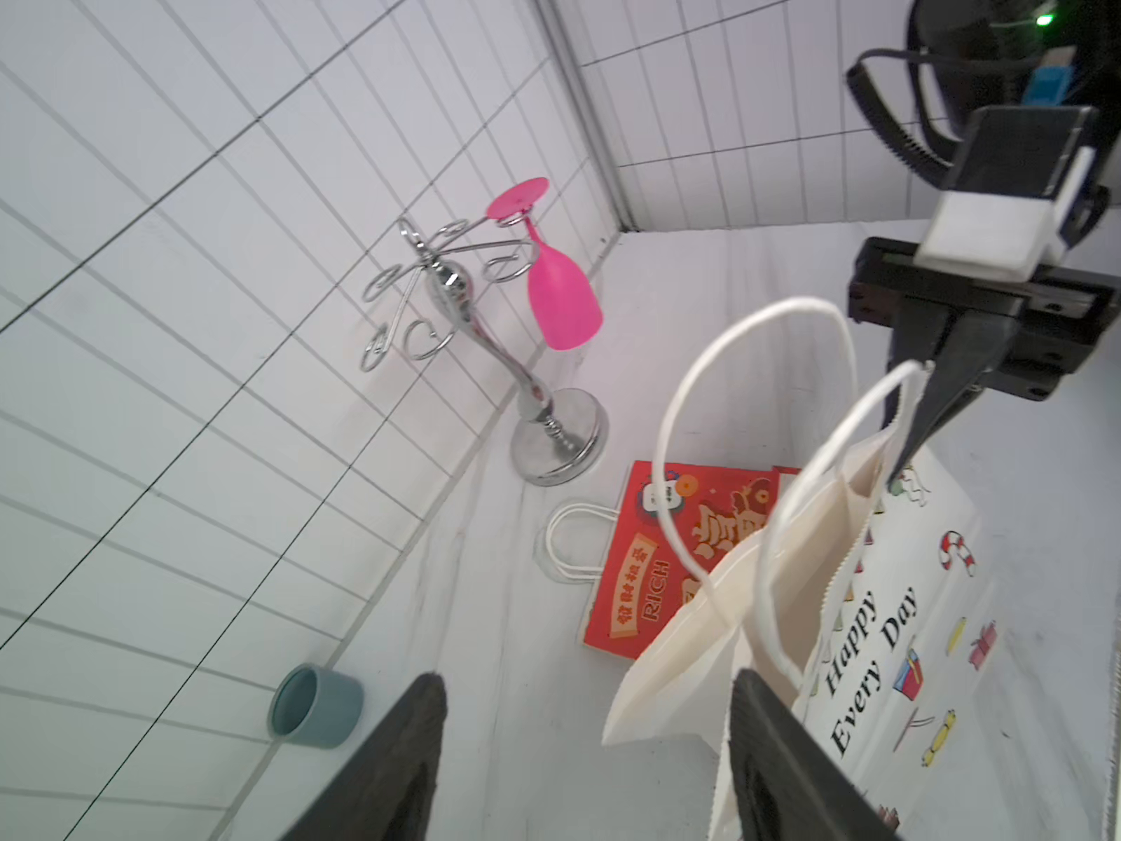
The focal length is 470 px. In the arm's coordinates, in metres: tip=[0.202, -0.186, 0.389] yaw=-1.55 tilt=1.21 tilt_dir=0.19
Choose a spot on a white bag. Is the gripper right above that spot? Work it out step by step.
White bag: pixel (822, 626)
Spot straight below the gripper: (777, 807)
Gap right in the image ~ 0.056 m
Gap up in the image ~ 0.043 m
Image right, in the arm's axes = (cos(yaw), sin(yaw)) = (cos(-1.55), sin(-1.55)) = (0.021, -1.000)
Image up, in the arm's axes = (-sin(yaw), cos(yaw)) = (1.000, 0.021)
Move = gap right * image right + gap up * image up = 0.056 * (0.021, -1.000) + 0.043 * (1.000, 0.021) = (0.044, -0.055) m
Goal = tip + move = (0.202, -0.186) + (0.044, -0.055) = (0.246, -0.241) m
Distance to move = sqrt(0.044**2 + (-0.055)**2) = 0.070 m
Lined up (within 0.02 m)? 0.070 >= 0.02, so no
